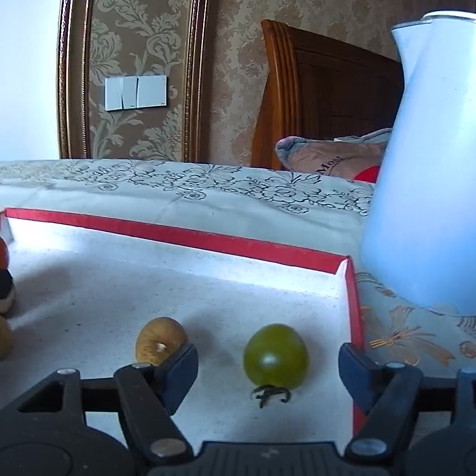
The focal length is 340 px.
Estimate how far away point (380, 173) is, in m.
0.281
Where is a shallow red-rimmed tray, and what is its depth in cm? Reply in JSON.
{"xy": [91, 279], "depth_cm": 23.5}
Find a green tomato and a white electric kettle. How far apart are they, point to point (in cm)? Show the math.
Green tomato: pixel (274, 355), depth: about 15.9 cm
White electric kettle: pixel (453, 214), depth: about 22.4 cm
Difference across the image: about 15.6 cm
Depth difference = 22.4 - 15.9 = 6.5 cm
Total distance = sqrt(difference across the image^2 + depth difference^2) = sqrt(15.6^2 + 6.5^2) = 16.9 cm
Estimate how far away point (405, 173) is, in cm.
24.5
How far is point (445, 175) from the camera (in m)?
0.220
